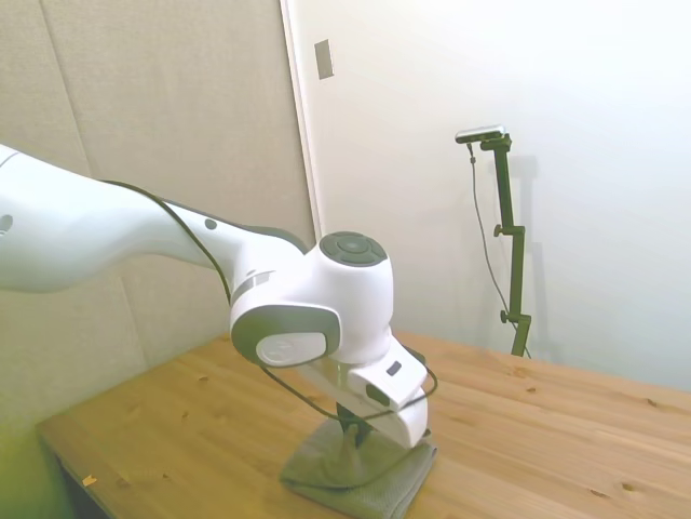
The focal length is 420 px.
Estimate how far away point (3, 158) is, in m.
0.322
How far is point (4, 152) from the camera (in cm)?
32.7
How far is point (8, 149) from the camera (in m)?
0.334
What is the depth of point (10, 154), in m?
0.330
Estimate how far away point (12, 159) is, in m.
0.330
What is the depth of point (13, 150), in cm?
33.8
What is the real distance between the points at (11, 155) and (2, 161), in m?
0.013
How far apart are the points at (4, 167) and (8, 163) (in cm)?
0.5
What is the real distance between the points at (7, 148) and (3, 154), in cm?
1.3
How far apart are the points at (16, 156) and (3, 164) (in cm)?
2.1
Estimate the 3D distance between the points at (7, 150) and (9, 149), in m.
0.005
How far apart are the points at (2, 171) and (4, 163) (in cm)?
0.6
